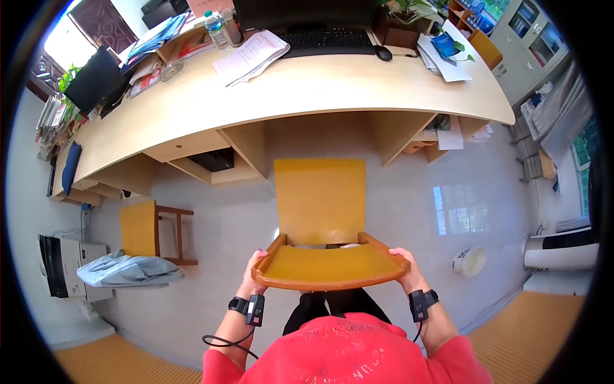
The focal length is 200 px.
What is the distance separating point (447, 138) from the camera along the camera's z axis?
0.835 m

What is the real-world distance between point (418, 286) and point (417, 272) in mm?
33

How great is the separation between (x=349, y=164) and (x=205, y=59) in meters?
0.769

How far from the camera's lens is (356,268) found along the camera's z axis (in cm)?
38.9

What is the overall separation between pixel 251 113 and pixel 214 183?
804mm

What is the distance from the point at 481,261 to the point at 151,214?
200.4 cm

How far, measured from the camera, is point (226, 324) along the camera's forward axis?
1.007ft

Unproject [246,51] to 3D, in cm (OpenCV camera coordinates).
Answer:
(-23.9, -55.0, 61.2)

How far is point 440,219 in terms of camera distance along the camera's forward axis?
127.74 inches

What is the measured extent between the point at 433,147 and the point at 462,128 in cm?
29.6

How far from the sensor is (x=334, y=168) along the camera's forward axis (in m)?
0.743

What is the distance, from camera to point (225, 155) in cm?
104.0

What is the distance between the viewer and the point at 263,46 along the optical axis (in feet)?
1.919

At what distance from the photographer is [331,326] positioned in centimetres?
24.9

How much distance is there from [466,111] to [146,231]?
1.617 meters

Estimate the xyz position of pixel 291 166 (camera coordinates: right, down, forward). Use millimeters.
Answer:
(-60, -95, 769)

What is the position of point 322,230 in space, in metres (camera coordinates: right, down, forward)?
(0.064, 0.163, 0.794)

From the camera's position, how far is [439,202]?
3120 mm
